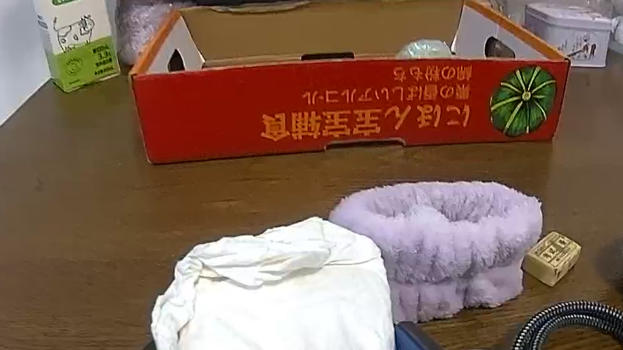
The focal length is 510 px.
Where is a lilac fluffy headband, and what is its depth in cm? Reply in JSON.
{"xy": [440, 251], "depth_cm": 19.9}
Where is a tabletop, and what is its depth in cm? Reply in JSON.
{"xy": [81, 218], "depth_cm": 31.8}
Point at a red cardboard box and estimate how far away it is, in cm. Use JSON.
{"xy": [352, 109], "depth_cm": 34.8}
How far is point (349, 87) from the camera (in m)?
0.34
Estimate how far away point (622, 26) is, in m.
0.59
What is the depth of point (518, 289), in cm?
23.3
